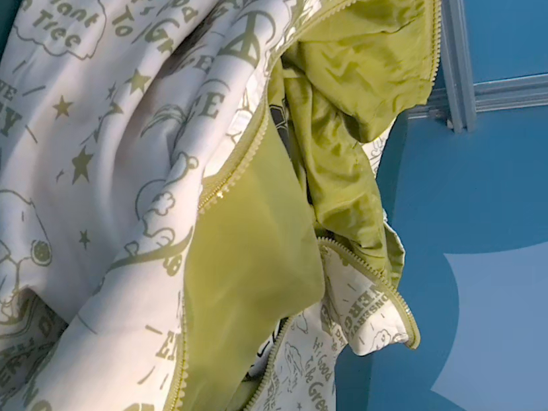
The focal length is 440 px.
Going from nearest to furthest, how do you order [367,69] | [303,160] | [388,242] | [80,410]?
[80,410] → [367,69] → [303,160] → [388,242]

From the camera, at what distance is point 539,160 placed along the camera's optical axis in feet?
2.78

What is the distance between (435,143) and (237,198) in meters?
0.75

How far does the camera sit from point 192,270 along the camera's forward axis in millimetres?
201

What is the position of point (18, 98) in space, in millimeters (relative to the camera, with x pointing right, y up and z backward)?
(-99, 40, -156)

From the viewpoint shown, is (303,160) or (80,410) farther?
(303,160)

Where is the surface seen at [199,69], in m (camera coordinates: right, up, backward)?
(-0.032, 0.053, -0.190)

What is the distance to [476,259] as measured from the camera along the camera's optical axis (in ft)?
2.73

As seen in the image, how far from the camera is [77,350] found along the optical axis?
134 millimetres

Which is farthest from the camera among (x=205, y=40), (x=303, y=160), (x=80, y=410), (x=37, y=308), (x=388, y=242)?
(x=388, y=242)

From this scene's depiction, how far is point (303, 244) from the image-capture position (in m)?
0.25

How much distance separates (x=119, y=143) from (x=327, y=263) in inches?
12.39

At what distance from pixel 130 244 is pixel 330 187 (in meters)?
0.30

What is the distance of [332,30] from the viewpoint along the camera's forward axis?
13.32 inches

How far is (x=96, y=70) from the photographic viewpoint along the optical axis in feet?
0.57

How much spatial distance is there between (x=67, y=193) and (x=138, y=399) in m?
0.07

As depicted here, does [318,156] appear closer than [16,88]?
No

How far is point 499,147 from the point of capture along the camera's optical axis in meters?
0.87

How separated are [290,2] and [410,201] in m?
0.71

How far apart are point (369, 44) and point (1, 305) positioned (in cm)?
30.0

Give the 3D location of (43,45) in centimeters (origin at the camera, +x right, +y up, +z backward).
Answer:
(-9.2, 6.2, -16.6)

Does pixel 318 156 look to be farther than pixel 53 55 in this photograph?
Yes

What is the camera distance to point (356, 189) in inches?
17.50
